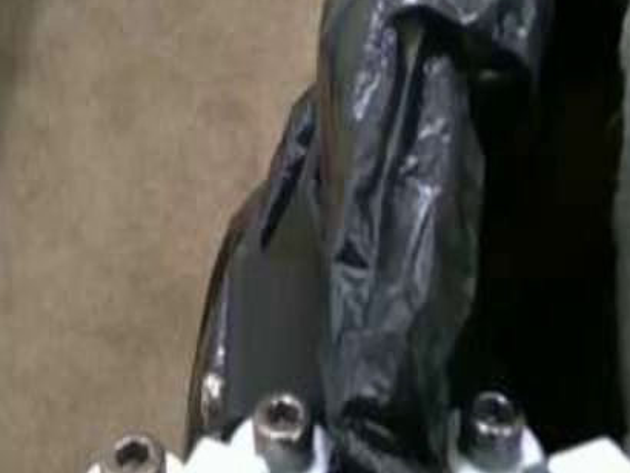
farther target (the spot at <74, 56>, the spot at <137, 271>): The spot at <74, 56>
farther target (the spot at <142, 324>, the spot at <3, 14>): The spot at <3, 14>
farther target (the spot at <88, 13>, the spot at <174, 427>): The spot at <88, 13>
the spot at <37, 430> camera depth: 24.5in
spatial distance the spot at <3, 14> to the spot at <142, 324>: 14.8in
